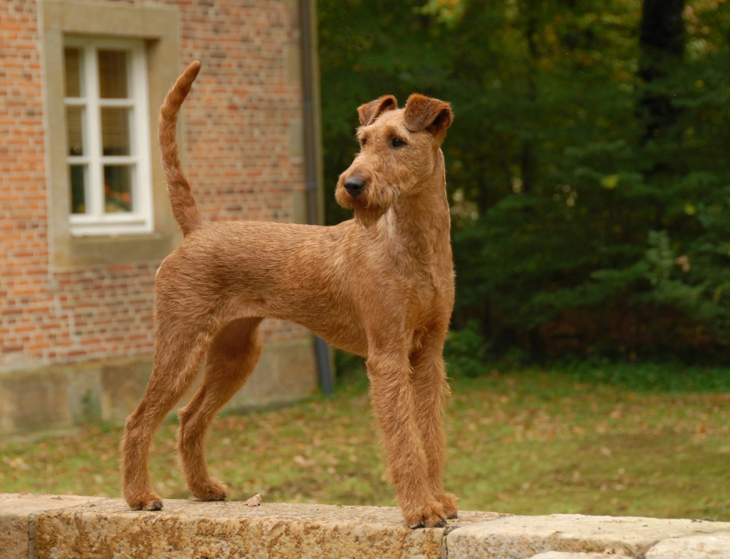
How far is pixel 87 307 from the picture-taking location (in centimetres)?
930

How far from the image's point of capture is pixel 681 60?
463 inches

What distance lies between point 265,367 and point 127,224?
2298 millimetres

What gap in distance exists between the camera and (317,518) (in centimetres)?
421

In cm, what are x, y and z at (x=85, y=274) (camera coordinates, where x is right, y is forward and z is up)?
(-293, 927, 5)

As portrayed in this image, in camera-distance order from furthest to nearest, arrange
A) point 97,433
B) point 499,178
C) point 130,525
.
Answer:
point 499,178, point 97,433, point 130,525

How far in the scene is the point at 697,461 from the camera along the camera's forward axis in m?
7.68

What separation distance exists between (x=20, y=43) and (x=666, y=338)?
9000 mm

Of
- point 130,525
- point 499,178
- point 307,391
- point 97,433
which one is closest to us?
point 130,525

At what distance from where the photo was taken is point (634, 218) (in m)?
12.3

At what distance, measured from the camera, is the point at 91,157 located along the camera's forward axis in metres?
9.48

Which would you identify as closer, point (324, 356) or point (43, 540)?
point (43, 540)

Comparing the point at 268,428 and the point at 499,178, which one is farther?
the point at 499,178

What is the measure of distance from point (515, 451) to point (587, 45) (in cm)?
869

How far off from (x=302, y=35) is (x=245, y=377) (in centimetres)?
705

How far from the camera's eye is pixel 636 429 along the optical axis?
9.04 meters

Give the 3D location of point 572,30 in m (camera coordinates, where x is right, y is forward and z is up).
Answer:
(3.43, 14.63, 4.12)

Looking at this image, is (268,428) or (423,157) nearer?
(423,157)

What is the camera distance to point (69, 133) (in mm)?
9422

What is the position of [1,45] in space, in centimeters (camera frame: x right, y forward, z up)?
(-358, 873, 231)

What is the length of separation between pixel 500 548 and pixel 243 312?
1580 mm

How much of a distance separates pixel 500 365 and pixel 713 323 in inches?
121

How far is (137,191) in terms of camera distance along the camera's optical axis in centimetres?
976
